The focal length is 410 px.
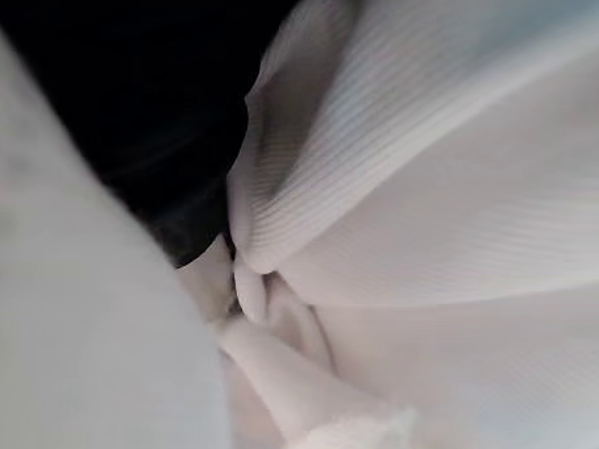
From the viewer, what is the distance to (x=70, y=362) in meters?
0.092

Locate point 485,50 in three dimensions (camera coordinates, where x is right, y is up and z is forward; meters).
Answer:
(0.031, 0.029, 0.074)

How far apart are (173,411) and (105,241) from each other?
1.86 inches

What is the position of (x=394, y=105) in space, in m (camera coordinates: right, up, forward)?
(0.017, 0.022, 0.079)

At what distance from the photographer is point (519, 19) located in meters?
0.072

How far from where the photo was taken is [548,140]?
3.38 inches

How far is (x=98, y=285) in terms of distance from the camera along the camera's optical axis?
0.307 ft

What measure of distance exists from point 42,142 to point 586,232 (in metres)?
0.112

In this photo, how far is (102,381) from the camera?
0.311ft

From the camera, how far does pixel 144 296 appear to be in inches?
3.93

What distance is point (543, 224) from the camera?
9.0 centimetres

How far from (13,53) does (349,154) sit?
6.2 centimetres

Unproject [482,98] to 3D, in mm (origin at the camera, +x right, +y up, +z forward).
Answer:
(33, 22, 78)

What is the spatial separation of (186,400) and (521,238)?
0.091 meters

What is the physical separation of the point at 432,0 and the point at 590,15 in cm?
2.5

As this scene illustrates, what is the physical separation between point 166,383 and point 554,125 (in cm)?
10.5

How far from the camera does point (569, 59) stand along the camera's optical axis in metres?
0.076

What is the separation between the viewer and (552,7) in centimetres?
7.1
